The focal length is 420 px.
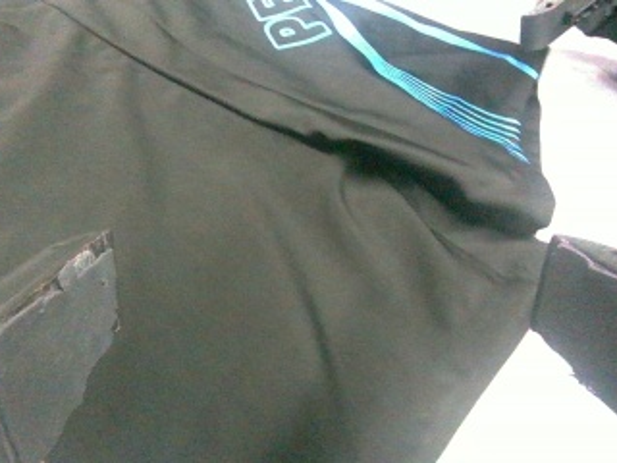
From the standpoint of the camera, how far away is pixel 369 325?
16.8 centimetres

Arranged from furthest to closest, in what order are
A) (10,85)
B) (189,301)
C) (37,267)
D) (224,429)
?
(10,85)
(189,301)
(224,429)
(37,267)

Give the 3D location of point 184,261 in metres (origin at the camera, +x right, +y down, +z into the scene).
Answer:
(-0.050, 0.012, 0.166)

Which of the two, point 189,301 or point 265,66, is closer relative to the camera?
point 189,301

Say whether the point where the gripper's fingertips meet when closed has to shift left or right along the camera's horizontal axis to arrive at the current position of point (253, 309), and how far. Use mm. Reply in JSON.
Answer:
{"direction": "left", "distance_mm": 25}

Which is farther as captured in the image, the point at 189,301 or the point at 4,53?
the point at 4,53

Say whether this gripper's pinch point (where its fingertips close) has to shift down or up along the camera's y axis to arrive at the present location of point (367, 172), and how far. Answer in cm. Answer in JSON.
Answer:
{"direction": "up", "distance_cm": 3.7}

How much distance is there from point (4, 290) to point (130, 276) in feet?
0.323

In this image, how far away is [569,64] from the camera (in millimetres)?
347

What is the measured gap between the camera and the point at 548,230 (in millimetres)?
224

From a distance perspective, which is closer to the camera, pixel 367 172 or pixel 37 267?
pixel 37 267

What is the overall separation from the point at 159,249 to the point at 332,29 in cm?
20.4

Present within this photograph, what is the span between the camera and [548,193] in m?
0.227

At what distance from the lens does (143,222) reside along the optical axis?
0.551 ft

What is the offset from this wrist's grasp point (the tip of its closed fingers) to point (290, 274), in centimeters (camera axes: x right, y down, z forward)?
(-1.2, 1.0, 5.9)

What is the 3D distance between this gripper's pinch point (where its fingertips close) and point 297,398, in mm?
60

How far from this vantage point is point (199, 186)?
0.610 feet

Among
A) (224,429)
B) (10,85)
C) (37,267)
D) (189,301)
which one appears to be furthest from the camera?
(10,85)

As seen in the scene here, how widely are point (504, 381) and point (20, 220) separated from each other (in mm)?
199

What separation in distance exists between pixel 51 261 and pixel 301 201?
13.4cm

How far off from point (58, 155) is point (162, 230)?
2.37 inches

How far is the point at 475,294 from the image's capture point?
0.189 meters

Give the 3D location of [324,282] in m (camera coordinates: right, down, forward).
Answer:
(0.007, 0.021, 0.175)

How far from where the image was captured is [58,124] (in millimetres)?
186

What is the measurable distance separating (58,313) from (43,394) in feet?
0.041

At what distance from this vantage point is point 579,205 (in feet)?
0.795

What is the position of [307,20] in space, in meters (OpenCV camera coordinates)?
(-0.001, -0.145, 0.286)
